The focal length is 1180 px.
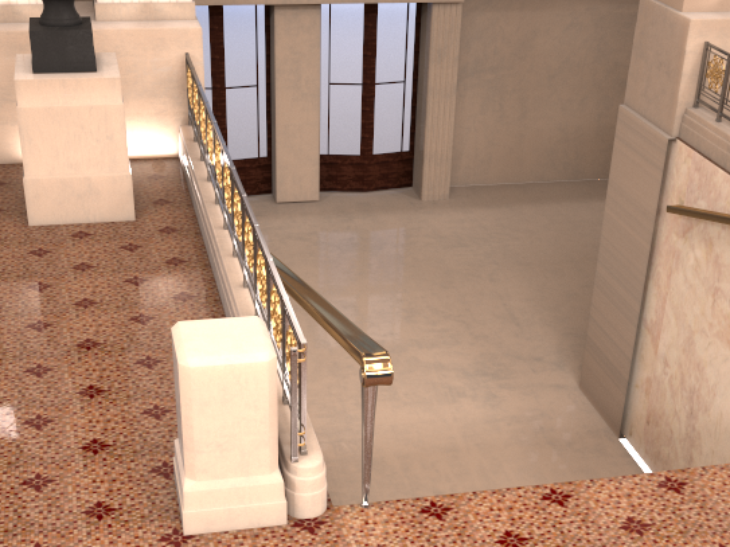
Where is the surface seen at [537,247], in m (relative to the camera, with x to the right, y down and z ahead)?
(2.30, -0.33, 16.02)

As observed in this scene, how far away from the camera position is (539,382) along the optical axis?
12.5 metres

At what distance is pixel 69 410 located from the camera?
5837 millimetres

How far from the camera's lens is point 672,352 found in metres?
10.5

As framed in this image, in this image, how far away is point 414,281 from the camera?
48.8 ft

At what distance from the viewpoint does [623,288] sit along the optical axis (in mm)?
11300

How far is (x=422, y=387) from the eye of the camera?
12.4m

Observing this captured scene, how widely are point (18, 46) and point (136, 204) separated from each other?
1525 mm

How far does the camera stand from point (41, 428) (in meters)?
5.68

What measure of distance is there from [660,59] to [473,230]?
20.3ft

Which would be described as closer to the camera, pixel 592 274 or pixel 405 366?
pixel 405 366

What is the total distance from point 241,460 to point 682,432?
6473 mm

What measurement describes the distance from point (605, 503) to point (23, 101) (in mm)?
4631

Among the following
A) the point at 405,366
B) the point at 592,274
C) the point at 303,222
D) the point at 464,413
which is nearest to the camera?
the point at 464,413

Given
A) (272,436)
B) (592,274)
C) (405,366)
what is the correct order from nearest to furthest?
(272,436)
(405,366)
(592,274)

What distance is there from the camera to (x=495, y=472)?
1088 centimetres

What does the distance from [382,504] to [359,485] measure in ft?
18.1

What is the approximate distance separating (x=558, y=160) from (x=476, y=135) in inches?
55.7

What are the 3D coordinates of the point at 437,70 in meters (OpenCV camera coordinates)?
(1.00, -2.74, 16.83)

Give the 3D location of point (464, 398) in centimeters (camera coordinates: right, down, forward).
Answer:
(103, 128, 1217)

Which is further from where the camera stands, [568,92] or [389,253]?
[568,92]

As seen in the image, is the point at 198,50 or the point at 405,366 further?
the point at 405,366

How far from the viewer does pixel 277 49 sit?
1636 cm
